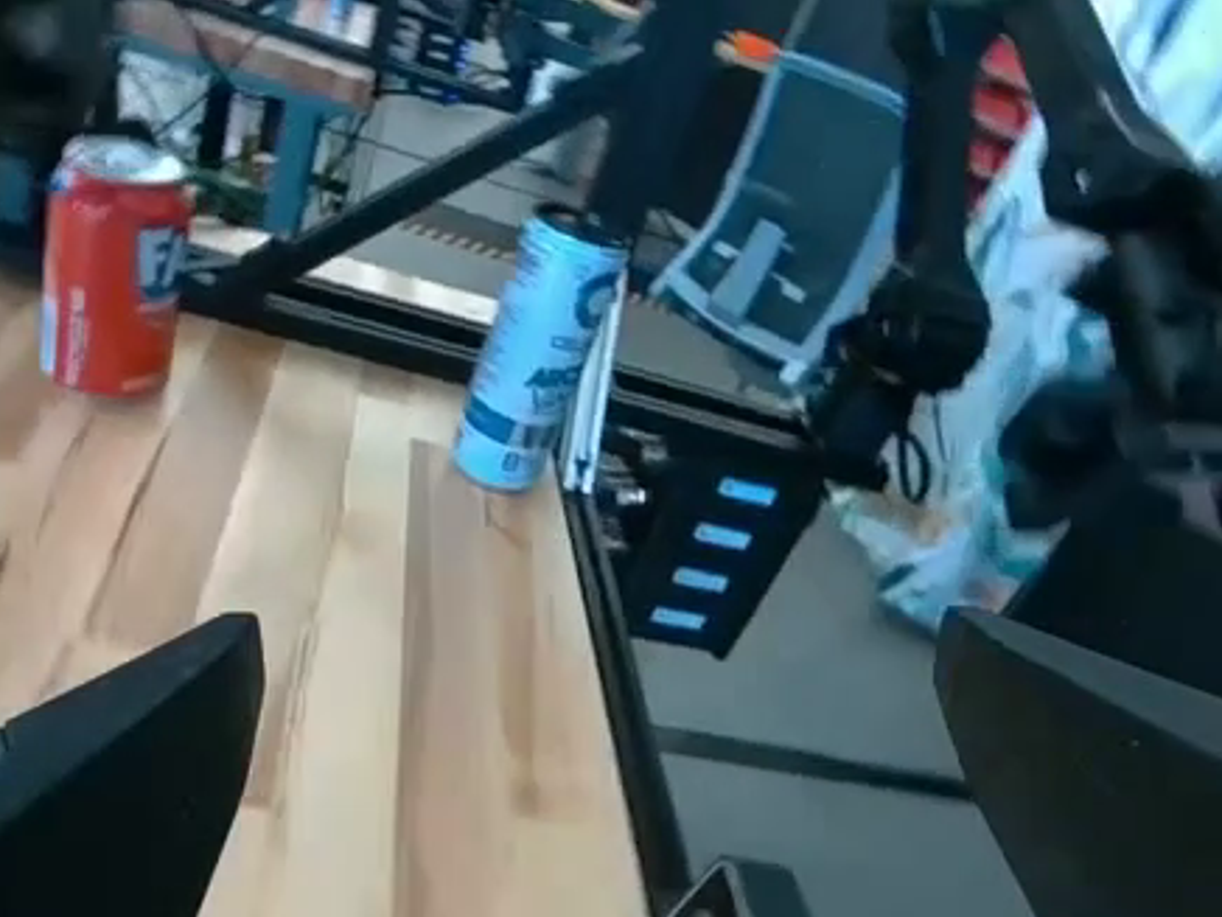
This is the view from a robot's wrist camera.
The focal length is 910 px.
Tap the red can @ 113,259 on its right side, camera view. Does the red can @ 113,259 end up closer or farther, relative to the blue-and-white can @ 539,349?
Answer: farther
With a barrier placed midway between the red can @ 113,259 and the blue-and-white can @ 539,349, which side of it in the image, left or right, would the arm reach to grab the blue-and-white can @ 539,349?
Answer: right
